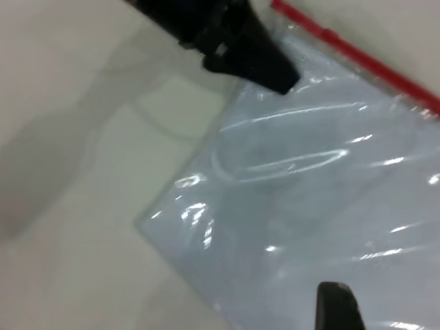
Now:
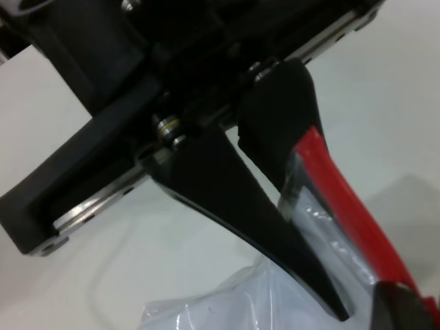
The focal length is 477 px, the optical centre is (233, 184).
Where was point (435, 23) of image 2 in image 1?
out of view
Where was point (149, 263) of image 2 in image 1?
[171, 162]
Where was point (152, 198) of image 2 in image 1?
[151, 118]
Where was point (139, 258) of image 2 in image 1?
[161, 161]
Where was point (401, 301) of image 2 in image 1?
on the gripper
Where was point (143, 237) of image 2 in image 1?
[157, 147]
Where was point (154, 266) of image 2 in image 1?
[176, 162]
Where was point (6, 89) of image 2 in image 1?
out of view
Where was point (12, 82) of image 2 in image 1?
out of view
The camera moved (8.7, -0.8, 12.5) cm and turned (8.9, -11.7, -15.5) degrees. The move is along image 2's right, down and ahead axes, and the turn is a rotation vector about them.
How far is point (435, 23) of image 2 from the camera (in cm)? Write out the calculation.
In image 1: out of view, so can't triangulate
Depth by eye: about 35.1 cm
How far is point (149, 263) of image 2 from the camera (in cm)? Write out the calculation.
In image 1: (171, 162)
Lens distortion: small
Corrected for the turn = (171, 162) rotated by (-8.9, 11.7, 15.5) degrees = (266, 233)
Disparity in x = 266 - 149 = 117 px
Pixels from centre = 266 - 233 = 33 px
Depth = (focal length * move right - pixels from centre * move ahead) / disparity = (477 * 8.7 - 33 * 12.5) / 117 = (4149.9 - 412.5) / 117 = 3737.4 / 117 = 31.9 cm
